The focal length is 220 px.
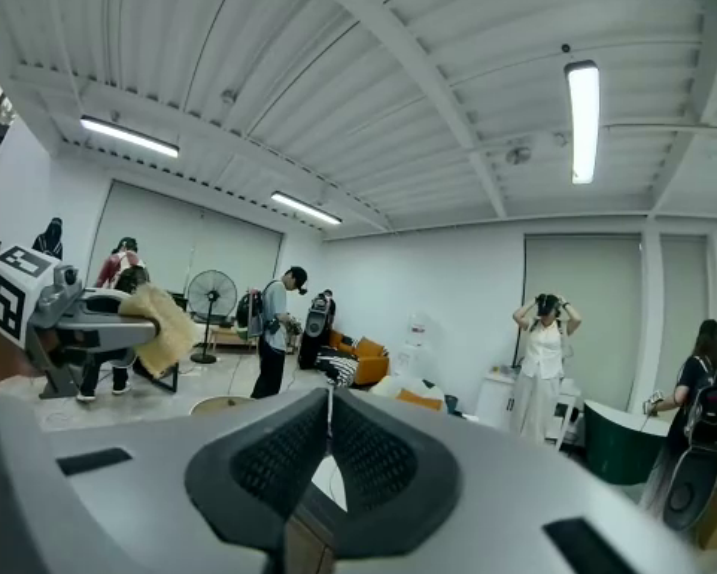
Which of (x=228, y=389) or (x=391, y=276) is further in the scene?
(x=391, y=276)

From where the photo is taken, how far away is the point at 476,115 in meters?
1.43

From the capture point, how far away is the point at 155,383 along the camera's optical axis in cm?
186.3

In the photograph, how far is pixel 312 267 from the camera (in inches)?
203.90

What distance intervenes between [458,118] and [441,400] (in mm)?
2966

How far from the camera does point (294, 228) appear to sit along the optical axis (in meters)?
4.80

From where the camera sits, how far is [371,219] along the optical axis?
3.64m

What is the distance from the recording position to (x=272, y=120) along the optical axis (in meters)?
1.76

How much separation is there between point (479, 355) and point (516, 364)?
0.50m

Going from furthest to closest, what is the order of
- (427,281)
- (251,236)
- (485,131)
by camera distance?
(251,236) > (427,281) > (485,131)

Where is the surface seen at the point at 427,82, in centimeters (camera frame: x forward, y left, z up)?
(108.4, -45.8, 126.5)

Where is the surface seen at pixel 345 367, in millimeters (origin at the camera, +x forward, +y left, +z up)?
(3446, 201, -1279)

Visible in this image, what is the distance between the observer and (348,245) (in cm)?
484.7

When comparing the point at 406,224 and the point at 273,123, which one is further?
the point at 406,224

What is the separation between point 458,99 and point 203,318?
4.75m

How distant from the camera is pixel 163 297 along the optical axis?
0.604ft

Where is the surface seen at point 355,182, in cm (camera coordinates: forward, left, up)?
(287.7, 2.5, 141.9)

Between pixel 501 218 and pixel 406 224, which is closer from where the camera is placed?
pixel 501 218

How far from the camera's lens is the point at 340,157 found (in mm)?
2347

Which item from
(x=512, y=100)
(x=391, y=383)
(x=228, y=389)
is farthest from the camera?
(x=391, y=383)

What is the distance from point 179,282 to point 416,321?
4.19 metres

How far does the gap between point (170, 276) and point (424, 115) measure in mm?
4523

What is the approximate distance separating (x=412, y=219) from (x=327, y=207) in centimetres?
152.8
